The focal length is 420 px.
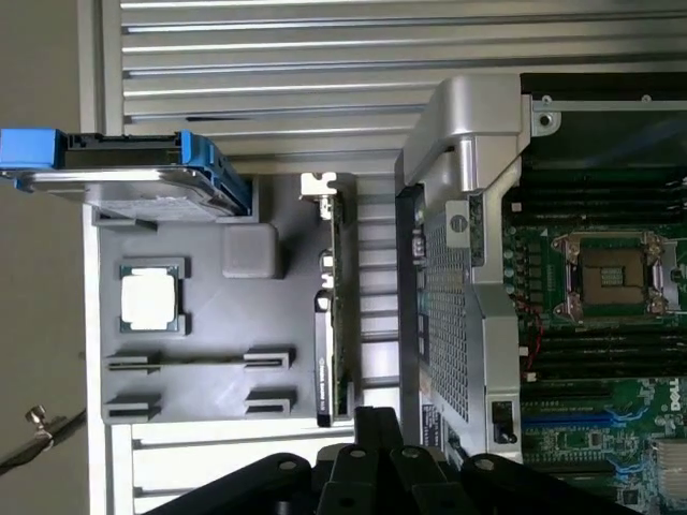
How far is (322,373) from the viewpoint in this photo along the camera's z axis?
28.0 centimetres

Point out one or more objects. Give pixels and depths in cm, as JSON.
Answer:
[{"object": "gpu", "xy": [334, 311], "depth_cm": 27.7}, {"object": "processor chip", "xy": [149, 297], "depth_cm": 34.1}, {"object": "hard drive", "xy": [129, 177], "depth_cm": 21.5}, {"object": "case", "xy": [464, 204], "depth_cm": 21.4}, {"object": "grey tray", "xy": [193, 371], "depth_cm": 34.8}]

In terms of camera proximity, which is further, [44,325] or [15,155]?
[44,325]

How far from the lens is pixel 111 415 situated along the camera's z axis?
1.064 ft

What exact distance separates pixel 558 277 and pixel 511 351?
186 mm

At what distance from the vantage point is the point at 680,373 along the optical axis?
0.342 m

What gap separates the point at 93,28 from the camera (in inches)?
14.40

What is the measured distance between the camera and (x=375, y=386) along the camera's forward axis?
0.360 metres

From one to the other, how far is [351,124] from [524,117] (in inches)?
7.58

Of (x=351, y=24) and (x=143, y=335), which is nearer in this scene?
(x=143, y=335)

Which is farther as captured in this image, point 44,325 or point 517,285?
point 44,325

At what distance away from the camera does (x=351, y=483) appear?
90mm

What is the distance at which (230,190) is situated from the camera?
27.2 cm

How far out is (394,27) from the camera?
14.83 inches

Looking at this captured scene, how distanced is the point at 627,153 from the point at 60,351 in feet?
3.923

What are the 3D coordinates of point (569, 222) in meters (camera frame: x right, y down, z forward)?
(0.190, -0.033, 0.351)

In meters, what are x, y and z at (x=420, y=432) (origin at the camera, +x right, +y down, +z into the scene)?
(0.063, 0.140, 0.344)

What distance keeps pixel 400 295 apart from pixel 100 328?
25.1cm
